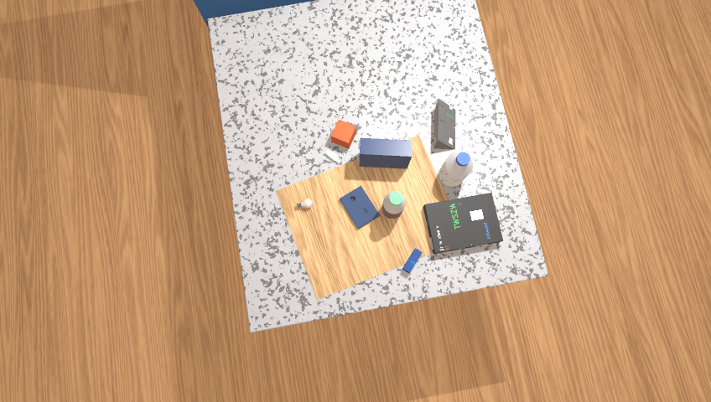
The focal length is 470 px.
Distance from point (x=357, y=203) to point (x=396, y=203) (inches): 6.3
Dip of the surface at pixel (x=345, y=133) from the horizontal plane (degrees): 0
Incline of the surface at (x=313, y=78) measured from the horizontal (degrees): 0
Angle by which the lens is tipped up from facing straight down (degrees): 12
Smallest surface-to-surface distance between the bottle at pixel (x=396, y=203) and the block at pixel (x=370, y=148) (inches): 3.3
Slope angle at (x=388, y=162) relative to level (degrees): 90
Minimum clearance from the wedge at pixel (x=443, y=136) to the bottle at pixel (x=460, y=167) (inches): 1.5
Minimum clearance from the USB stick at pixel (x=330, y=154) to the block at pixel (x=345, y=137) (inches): 0.9
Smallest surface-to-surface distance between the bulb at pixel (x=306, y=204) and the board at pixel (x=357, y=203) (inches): 2.7
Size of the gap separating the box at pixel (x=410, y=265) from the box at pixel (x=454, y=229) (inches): 1.1
